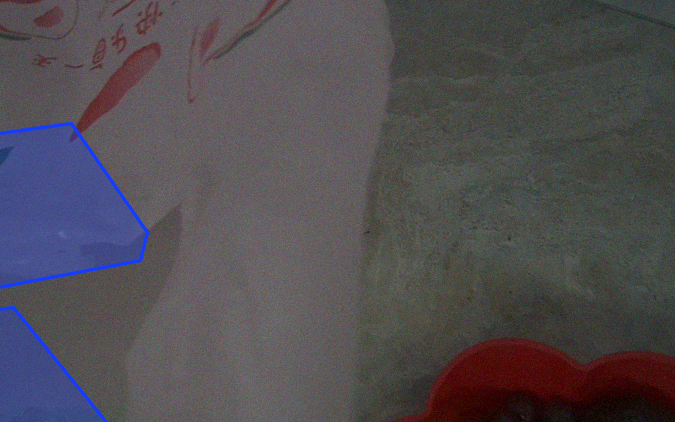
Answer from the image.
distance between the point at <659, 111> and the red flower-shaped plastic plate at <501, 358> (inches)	8.1
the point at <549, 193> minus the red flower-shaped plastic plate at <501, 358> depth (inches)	2.6
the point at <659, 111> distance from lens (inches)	13.4
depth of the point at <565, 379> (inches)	10.6
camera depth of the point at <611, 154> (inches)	13.3
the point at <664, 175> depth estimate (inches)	13.0
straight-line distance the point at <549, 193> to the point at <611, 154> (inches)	1.9
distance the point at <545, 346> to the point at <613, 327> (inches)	3.0
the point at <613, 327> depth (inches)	12.2
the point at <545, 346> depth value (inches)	10.4
